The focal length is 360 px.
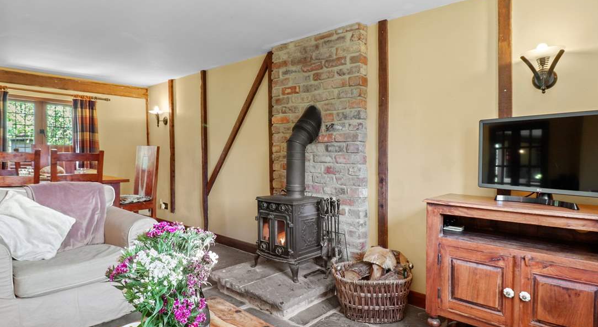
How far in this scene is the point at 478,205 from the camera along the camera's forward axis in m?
1.97

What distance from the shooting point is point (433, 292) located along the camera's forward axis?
7.03ft

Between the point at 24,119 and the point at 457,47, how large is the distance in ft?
17.5

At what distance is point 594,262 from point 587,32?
1326 mm

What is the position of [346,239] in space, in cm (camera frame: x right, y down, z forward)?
(40, 64, 305)

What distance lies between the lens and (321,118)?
3.22 metres

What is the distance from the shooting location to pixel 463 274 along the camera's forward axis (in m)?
2.04

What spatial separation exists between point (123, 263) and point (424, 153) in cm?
225

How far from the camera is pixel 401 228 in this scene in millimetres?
2867

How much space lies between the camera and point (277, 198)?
304cm

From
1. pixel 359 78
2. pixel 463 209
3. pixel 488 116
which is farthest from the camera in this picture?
pixel 359 78

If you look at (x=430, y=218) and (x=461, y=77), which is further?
(x=461, y=77)

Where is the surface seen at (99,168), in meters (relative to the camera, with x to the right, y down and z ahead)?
(-1.96, 0.05, 3.59)

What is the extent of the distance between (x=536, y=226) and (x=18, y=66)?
5.70 m

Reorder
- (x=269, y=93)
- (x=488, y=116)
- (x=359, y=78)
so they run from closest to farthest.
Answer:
1. (x=488, y=116)
2. (x=359, y=78)
3. (x=269, y=93)

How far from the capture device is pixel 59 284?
2.18m

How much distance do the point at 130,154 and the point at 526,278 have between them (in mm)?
5652

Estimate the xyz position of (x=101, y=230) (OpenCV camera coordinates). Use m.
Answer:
(-1.51, 0.52, 2.79)

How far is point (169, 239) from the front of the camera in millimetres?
1142

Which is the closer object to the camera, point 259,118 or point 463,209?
point 463,209

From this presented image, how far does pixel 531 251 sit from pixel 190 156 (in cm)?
430

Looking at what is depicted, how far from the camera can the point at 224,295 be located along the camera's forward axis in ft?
9.72

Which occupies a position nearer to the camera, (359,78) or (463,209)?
(463,209)
